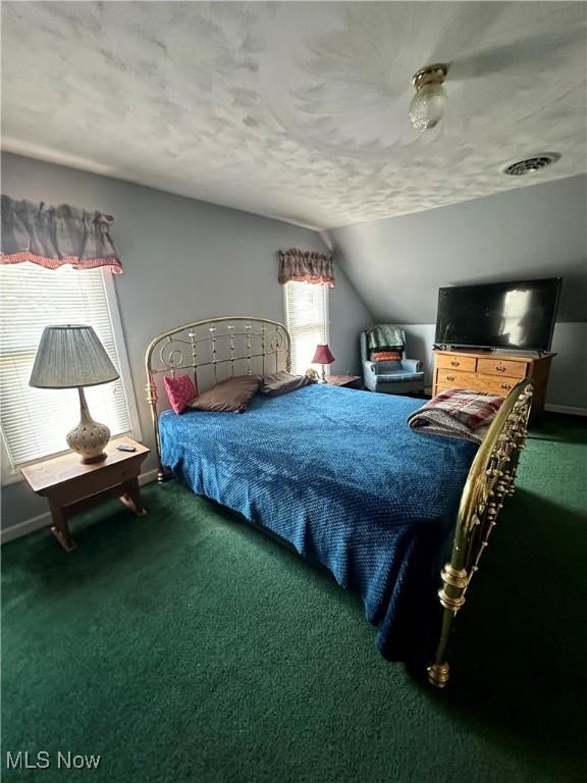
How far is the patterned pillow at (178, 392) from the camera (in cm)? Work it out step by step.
Edges: (168, 376), (180, 414)
True span ≈ 33.1 cm
Apparent span = √((180 - 168)² + (414 - 376)²) = 40 px
Focal length ≈ 310 px
Distance = focal length · true span / apparent span = 310 · 33.1 / 40 = 256.5 cm
